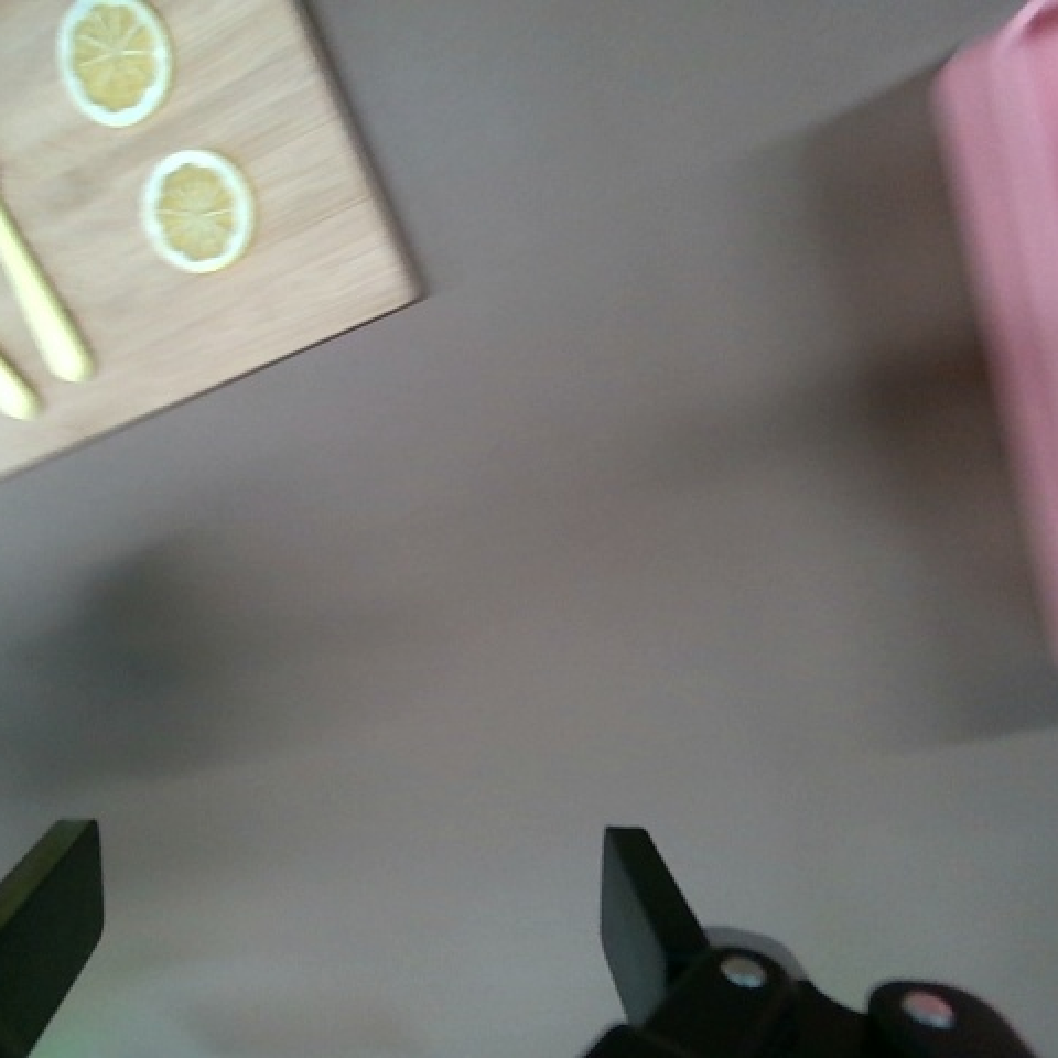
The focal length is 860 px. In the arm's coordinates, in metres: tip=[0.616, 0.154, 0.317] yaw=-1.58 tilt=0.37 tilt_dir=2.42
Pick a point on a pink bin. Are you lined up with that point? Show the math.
Pink bin: pixel (1023, 100)
Going straight down, the gripper lands at: (537, 417)
Error right in the picture ≈ 0.194 m
Error up in the picture ≈ 0.145 m
Picture right, in the arm's axes = (cos(yaw), sin(yaw)) = (cos(-1.58), sin(-1.58)) = (-0.009, -1.000)
Picture up, in the arm's axes = (-sin(yaw), cos(yaw)) = (1.000, -0.009)
Move = error right * picture right + error up * picture up = 0.194 * (-0.009, -1.000) + 0.145 * (1.000, -0.009) = (0.143, -0.195) m
Goal = tip + move = (0.616, 0.154) + (0.143, -0.195) = (0.759, -0.041) m
Length of the move = sqrt(0.143^2 + (-0.195)^2) = 0.242 m
Lined up (within 0.02 m)? 0.242 >= 0.02, so no
